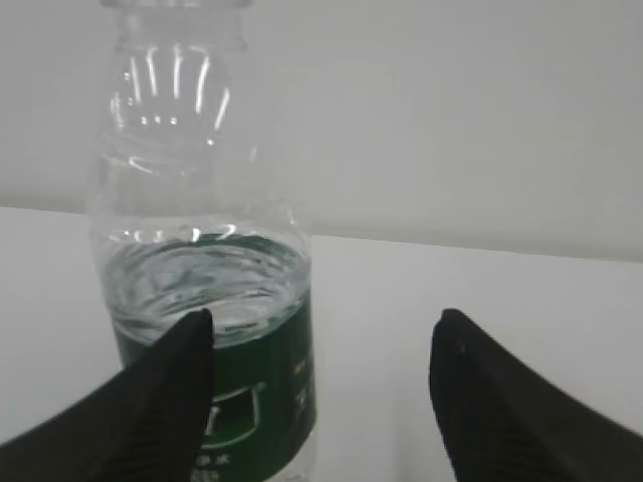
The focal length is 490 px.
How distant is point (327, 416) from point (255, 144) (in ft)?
0.660

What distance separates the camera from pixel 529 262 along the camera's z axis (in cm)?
32.5

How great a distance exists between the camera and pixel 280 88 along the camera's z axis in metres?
0.326

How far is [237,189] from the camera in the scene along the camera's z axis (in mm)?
363

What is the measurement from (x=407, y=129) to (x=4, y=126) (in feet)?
0.945

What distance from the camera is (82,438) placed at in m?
0.069

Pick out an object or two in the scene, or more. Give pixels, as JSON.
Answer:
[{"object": "Nongfu Spring water bottle", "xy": [206, 300]}]

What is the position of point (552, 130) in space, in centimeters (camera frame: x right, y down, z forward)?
(14.7, -6.0, 31.9)

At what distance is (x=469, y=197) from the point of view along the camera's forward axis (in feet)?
1.147

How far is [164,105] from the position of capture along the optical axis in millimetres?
345

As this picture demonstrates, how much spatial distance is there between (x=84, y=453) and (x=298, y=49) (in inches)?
11.15

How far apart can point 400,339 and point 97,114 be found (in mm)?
260

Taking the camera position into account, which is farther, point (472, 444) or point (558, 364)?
point (558, 364)

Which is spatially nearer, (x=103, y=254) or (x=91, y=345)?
(x=91, y=345)

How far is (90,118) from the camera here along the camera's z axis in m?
0.352

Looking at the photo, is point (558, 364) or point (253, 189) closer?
point (558, 364)

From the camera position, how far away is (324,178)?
35.4cm

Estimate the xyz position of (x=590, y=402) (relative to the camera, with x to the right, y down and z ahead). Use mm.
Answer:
(118, 80, 220)
